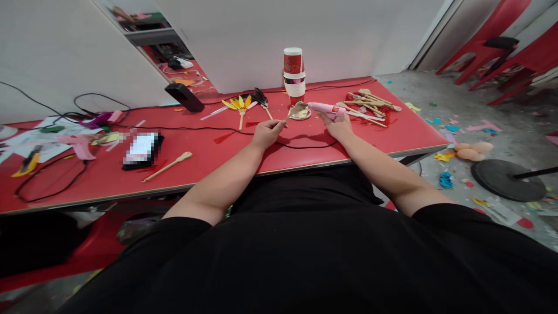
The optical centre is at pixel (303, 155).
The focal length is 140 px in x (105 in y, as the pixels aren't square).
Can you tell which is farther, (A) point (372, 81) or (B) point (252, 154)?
(A) point (372, 81)

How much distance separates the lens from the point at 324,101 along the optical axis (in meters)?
0.602

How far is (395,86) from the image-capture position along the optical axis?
1.884 metres

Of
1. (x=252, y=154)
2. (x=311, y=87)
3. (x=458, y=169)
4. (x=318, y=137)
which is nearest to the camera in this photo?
(x=252, y=154)

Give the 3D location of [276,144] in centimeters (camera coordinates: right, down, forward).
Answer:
(-9.0, -5.1, 48.0)

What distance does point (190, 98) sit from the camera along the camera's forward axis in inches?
22.13

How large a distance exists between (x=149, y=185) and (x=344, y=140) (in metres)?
0.600

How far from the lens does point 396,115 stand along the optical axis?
0.539 metres

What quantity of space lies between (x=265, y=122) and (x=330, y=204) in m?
0.335

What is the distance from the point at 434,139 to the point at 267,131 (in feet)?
1.781

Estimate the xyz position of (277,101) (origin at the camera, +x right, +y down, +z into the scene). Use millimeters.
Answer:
(-117, -319, 627)

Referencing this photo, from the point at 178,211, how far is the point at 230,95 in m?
0.684

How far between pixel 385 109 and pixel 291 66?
0.398m

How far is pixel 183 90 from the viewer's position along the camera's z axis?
1.726 ft

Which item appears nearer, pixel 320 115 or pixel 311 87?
pixel 320 115

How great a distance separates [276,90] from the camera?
26.73 inches

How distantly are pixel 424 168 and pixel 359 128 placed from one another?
1084 millimetres

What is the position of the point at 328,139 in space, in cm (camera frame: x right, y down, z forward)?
(8.3, -7.3, 48.0)

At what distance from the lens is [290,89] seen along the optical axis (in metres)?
0.509

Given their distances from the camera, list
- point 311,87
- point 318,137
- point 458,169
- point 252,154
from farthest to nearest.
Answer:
point 458,169, point 311,87, point 318,137, point 252,154

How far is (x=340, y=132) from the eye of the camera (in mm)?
404

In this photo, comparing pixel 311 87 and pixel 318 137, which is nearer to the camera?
pixel 318 137

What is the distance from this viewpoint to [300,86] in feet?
1.656
